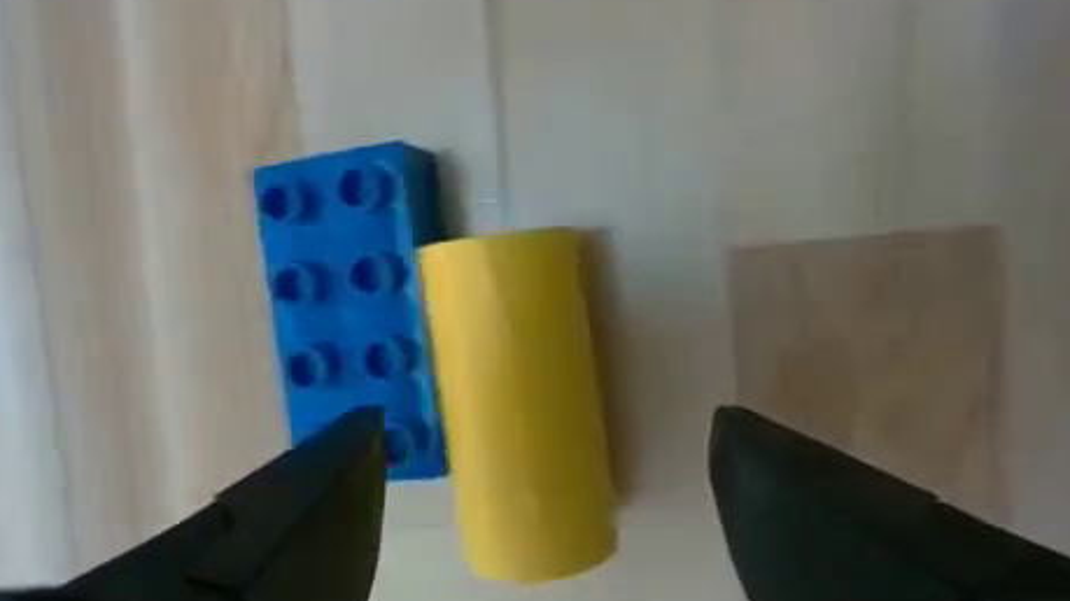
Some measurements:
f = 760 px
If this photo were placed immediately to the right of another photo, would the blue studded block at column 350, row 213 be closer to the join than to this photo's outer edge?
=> yes
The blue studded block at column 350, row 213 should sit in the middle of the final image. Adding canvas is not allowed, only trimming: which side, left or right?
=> right
